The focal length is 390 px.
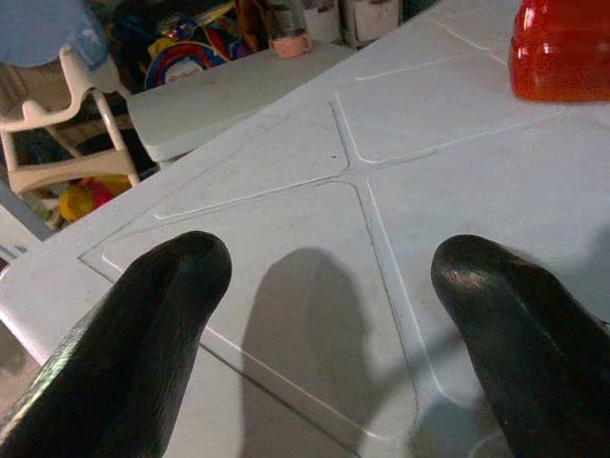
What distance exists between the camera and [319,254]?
13.7cm

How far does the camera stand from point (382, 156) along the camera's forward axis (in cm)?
18.2

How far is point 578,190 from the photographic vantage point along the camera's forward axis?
5.43 inches

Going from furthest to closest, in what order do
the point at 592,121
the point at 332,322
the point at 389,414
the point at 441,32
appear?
1. the point at 441,32
2. the point at 592,121
3. the point at 332,322
4. the point at 389,414

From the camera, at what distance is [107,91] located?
1.148 metres

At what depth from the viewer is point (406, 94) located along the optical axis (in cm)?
23.3

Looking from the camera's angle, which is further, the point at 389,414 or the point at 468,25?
the point at 468,25

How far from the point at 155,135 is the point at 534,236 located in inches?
37.38

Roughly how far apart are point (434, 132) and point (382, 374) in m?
0.133

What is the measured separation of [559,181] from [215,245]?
12.7 centimetres

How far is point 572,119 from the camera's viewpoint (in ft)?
0.577

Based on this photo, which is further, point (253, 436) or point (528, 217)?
point (528, 217)

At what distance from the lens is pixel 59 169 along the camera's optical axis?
113.6 cm

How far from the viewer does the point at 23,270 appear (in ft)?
0.537

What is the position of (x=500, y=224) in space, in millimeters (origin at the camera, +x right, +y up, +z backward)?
(65, 1, -131)

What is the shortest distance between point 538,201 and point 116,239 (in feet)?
0.553

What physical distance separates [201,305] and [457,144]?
0.140 meters

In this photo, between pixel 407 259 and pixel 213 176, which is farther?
pixel 213 176

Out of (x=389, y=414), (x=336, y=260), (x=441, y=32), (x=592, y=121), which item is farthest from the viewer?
(x=441, y=32)

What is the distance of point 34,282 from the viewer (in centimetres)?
15.5

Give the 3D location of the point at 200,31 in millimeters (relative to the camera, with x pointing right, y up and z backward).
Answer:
(-363, 670, -1309)

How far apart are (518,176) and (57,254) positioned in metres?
0.194

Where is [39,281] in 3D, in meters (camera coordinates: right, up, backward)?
(-0.108, -0.021, -0.155)
